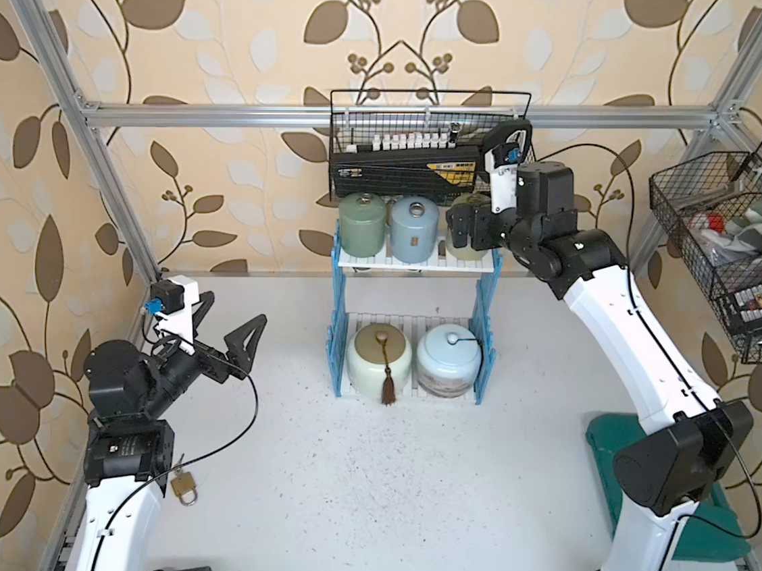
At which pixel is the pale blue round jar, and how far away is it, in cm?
(448, 357), 91.7 cm
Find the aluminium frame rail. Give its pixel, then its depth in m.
(82, 118), 0.932 m
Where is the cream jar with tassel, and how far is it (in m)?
(379, 354), 0.928 m
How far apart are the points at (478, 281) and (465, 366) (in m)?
0.19
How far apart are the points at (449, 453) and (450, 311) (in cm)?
34.8
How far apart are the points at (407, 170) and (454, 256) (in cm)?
16.9
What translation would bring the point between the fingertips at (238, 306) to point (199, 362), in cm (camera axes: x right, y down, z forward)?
-3.2, 7.3, -6.9
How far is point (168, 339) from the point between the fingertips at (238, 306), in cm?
13.2
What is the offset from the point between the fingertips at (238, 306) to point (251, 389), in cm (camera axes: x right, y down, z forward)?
4.6, 10.1, -12.6
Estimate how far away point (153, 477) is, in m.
0.52
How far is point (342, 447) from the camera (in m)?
0.95
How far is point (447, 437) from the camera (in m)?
0.96
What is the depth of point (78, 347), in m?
0.97
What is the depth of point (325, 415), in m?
0.99
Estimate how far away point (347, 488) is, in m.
0.89
